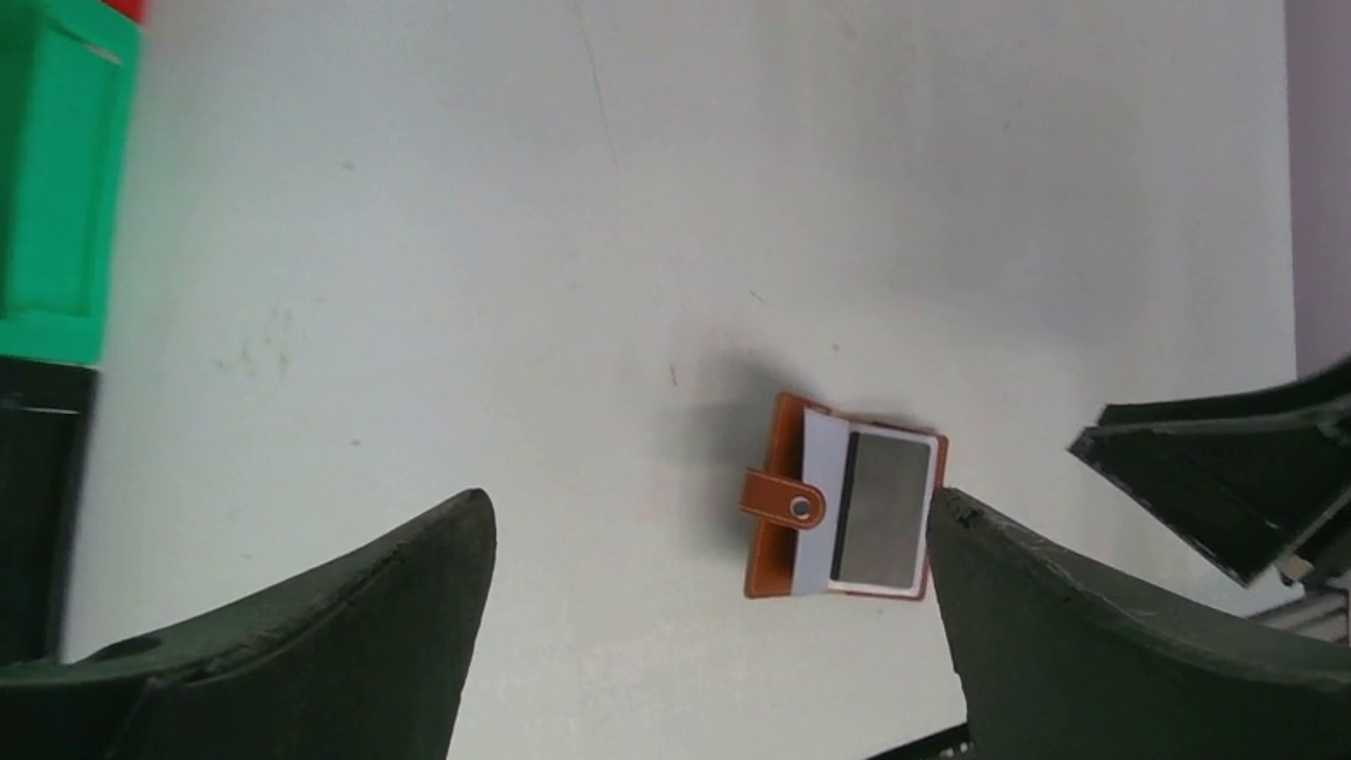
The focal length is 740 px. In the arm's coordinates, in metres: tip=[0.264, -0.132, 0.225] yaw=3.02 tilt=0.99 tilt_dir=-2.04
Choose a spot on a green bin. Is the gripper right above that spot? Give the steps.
Green bin: pixel (61, 43)
Spot straight below the gripper: (495, 465)
Error right in the picture ~ -0.145 m
Error up in the picture ~ 0.141 m
Picture right, in the arm's axes = (cos(yaw), sin(yaw)) = (cos(3.02), sin(3.02)) = (-0.993, 0.121)
Picture up, in the arm's axes = (-sin(yaw), cos(yaw)) = (-0.121, -0.993)
Move = error right * picture right + error up * picture up = -0.145 * (-0.993, 0.121) + 0.141 * (-0.121, -0.993) = (0.127, -0.158) m
Target = tip + move = (0.264, -0.132) + (0.127, -0.158) = (0.391, -0.290) m
Distance to move = sqrt(0.127**2 + (-0.158)**2) = 0.203 m
Lined up (within 0.02 m)? 0.203 >= 0.02, so no
